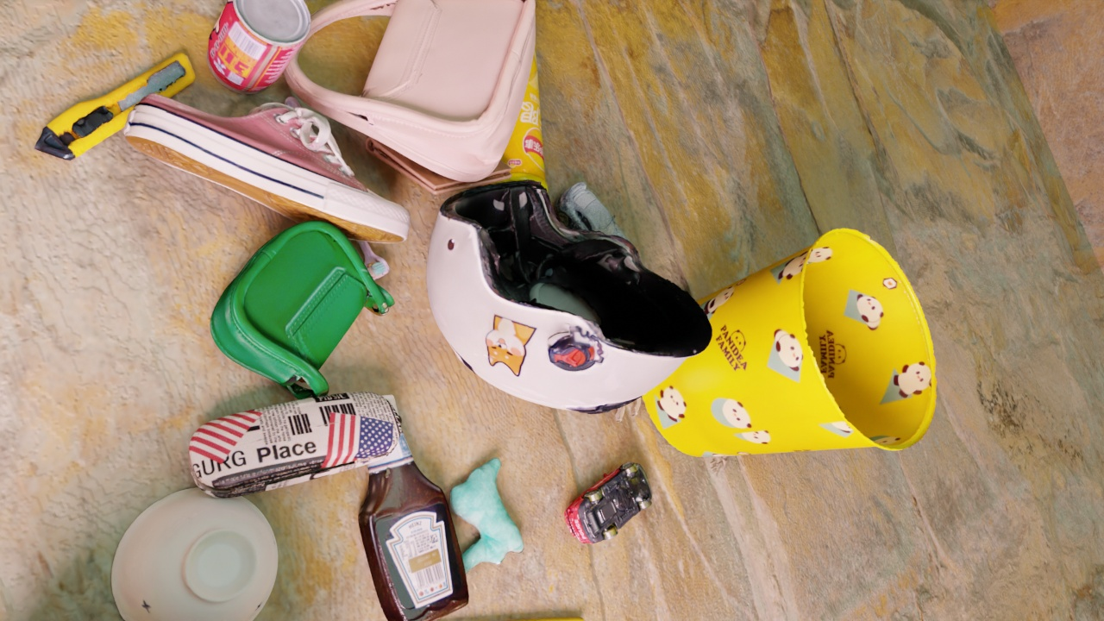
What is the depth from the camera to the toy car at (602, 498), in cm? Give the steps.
Opposite edges: (571, 532), (646, 477)
Physical size parallel to the image plane ≈ 9.7 cm
Size in pixels = √((646 - 571)² + (532 - 477)²) = 93 px
Focal length ≈ 790 px
Distance = focal length × physical size / size in pixels = 790 × 9.7 / 93 = 82.4 cm
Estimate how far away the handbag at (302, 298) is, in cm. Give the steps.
Opposite edges: (344, 233), (243, 367)
Physical size parallel to the image plane ≈ 14.2 cm
Size in pixels = √((344 - 243)² + (367 - 233)²) = 168 px
Distance = focal length × physical size / size in pixels = 790 × 14.2 / 168 = 66.8 cm
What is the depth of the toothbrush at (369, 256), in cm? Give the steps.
Opposite edges: (293, 97), (383, 276)
Physical size parallel to the image plane ≈ 18.9 cm
Size in pixels = √((383 - 293)² + (276 - 97)²) = 200 px
Distance = focal length × physical size / size in pixels = 790 × 18.9 / 200 = 74.7 cm
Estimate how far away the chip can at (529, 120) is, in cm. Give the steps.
Opposite edges: (534, 58), (545, 188)
Physical size parallel to the image plane ≈ 14.4 cm
Size in pixels = √((545 - 534)² + (188 - 58)²) = 130 px
Distance = focal length × physical size / size in pixels = 790 × 14.4 / 130 = 87.5 cm
